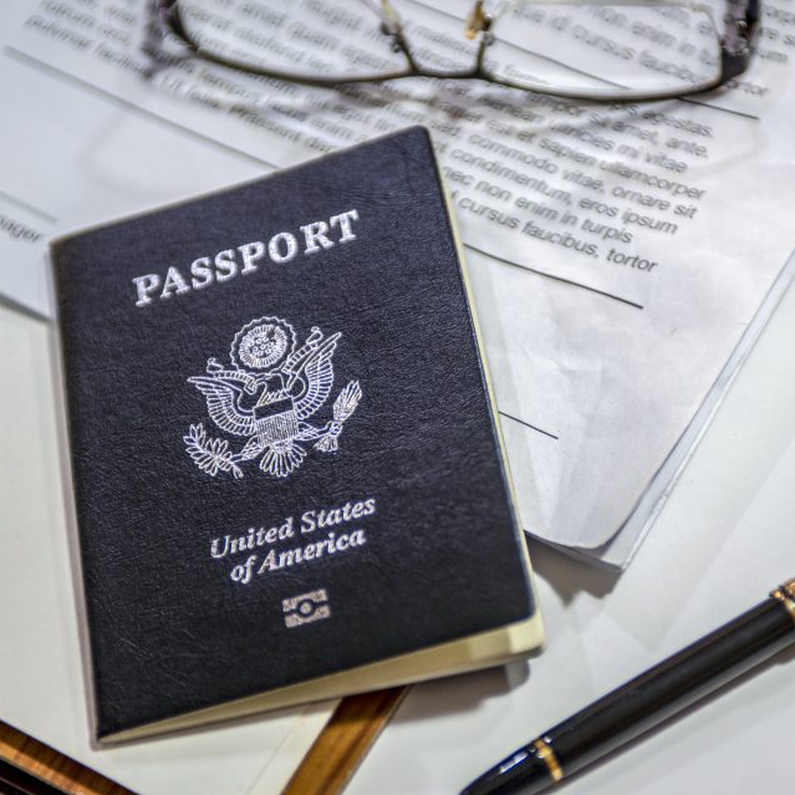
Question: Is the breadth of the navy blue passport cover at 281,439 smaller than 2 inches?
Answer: No

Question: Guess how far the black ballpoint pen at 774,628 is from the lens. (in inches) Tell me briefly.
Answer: Around 9.7 inches.

